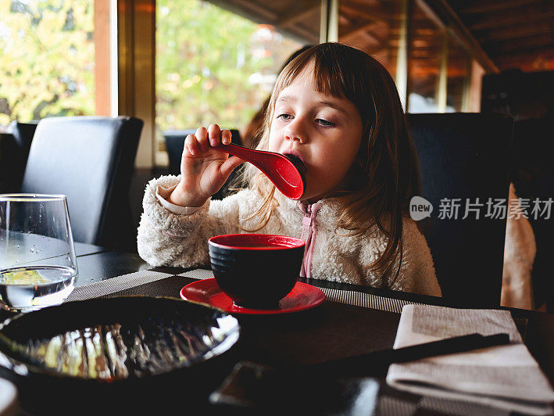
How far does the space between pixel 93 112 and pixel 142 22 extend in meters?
0.54

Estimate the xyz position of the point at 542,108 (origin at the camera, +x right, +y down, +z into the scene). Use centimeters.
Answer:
(128, -48, 225)

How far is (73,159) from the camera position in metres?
1.38

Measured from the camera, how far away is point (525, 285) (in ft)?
4.41

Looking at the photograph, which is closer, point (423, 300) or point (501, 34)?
point (423, 300)

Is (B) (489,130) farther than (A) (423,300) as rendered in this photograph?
Yes

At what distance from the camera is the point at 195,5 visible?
290 centimetres

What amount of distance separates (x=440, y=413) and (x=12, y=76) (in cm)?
228

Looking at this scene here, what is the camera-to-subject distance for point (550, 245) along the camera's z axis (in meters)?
1.53

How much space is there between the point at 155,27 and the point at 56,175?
1382 mm

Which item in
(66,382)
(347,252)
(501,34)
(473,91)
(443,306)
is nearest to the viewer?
(66,382)

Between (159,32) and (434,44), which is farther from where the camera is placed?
(434,44)

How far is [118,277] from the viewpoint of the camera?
70cm

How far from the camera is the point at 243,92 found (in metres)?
3.68

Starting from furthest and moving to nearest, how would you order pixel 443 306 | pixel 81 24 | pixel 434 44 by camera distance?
pixel 434 44 > pixel 81 24 > pixel 443 306

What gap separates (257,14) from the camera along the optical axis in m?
3.47

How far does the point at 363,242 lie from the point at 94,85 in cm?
192

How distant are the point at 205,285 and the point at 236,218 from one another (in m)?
0.53

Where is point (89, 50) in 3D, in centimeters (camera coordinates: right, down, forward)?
(-96, -81, 235)

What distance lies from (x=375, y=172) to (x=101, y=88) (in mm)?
1835

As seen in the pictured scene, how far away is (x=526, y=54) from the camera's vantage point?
913 centimetres

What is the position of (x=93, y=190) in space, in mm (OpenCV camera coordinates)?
(-512, -49, 1281)

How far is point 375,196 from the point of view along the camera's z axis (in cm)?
109
